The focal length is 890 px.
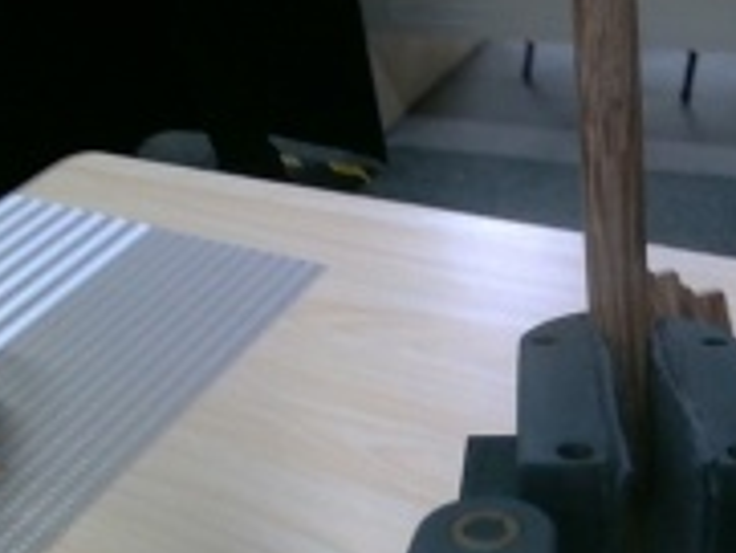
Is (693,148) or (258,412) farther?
(693,148)

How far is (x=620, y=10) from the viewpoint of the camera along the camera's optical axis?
0.09m

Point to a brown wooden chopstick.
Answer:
(607,75)

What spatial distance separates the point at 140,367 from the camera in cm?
50.6

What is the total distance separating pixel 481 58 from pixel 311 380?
6.392 feet

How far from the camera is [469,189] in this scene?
5.912 ft

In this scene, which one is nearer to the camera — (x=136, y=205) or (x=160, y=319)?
(x=160, y=319)

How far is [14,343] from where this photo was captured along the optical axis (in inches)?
21.94

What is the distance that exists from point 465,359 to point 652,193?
4.231ft

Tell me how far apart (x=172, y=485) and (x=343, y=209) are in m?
0.22

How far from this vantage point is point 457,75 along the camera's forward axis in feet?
7.32

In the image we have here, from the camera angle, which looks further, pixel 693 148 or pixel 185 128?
pixel 185 128

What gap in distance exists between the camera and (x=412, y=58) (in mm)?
2118

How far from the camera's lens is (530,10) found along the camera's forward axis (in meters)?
1.70

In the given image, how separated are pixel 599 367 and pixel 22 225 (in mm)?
639

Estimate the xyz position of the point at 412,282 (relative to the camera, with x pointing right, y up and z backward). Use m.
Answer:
(0.027, -0.004, -0.500)

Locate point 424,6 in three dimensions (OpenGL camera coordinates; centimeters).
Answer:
(12.4, 54.9, -184.7)

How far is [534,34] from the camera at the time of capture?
1730 millimetres
